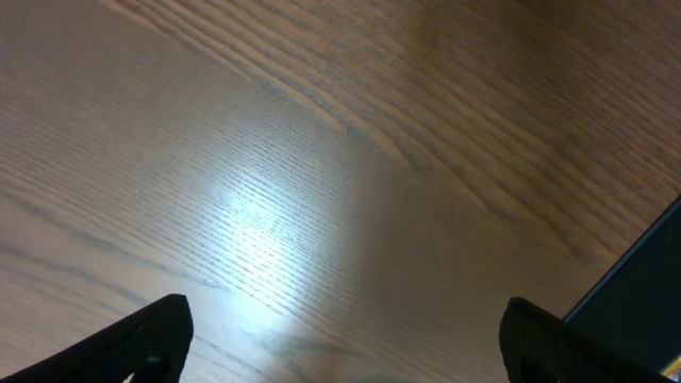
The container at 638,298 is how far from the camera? 269 millimetres.
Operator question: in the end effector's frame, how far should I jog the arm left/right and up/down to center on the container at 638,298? 234 millimetres right, then 122 millimetres down.
